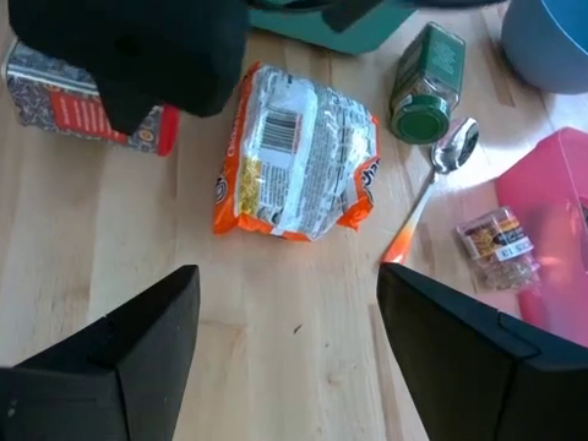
Give me the depth of pixel x=395, y=413. Tell me briefly. -> The camera sees pixel x=395, y=413 at a depth of 25.9 cm.
Which is closer to the camera if you compare pixel x=506, y=281 and the ramen packet at x=297, y=154? Answer in a sentence. -> Comparing pixel x=506, y=281 and the ramen packet at x=297, y=154, the smaller distance from the camera belongs to the ramen packet at x=297, y=154.
If you stretched a string from pixel x=223, y=197 straight to the ramen packet at x=297, y=154, how long would it be? Answer in a sentence. -> The estimated distance from the ramen packet at x=297, y=154 to pixel x=223, y=197 is 5.6 cm.
